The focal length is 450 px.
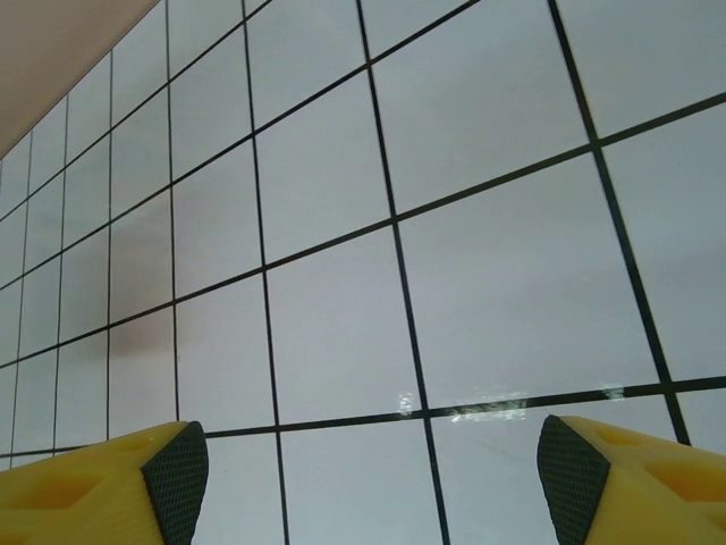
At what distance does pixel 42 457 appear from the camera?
434 millimetres

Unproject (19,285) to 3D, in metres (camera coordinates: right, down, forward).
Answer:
(-0.409, 0.010, 0.529)

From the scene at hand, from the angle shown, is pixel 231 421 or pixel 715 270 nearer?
pixel 715 270

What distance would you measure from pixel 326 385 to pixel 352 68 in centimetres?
18.9

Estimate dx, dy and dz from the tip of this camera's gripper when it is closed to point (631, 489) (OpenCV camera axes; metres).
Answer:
(0.036, -0.004, -0.030)

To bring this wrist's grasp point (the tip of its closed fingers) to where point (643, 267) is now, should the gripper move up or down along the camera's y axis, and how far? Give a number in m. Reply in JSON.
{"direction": "up", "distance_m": 0.038}

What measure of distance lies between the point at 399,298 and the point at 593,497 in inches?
6.41

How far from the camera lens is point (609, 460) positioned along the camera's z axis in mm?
69

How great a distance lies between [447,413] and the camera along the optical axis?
0.21 meters

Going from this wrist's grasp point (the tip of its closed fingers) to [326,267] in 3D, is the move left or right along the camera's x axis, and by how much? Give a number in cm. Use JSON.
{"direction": "left", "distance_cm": 2.3}

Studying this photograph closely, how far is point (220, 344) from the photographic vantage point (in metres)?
0.31

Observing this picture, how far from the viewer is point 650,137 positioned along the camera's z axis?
0.18 meters

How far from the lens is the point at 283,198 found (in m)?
0.29

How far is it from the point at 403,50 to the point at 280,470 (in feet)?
0.83

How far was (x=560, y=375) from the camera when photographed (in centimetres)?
18.4

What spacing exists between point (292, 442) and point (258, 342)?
6.6 cm

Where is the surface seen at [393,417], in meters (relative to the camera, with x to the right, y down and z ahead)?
(0.015, 0.070, 0.225)

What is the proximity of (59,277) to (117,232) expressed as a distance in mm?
118

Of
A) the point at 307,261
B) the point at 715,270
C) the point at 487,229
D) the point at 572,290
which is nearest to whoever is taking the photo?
the point at 715,270

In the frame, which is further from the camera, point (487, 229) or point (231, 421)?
point (231, 421)

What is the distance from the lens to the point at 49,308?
18.62 inches

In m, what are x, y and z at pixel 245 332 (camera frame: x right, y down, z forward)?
(-0.077, 0.036, 0.294)

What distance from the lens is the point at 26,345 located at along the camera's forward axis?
494 mm

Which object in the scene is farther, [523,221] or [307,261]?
[307,261]

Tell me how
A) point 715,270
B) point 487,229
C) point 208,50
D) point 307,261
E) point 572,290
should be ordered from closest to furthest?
1. point 715,270
2. point 572,290
3. point 487,229
4. point 307,261
5. point 208,50

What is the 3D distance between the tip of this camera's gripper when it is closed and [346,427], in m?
0.15

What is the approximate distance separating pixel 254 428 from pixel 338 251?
4.83 inches
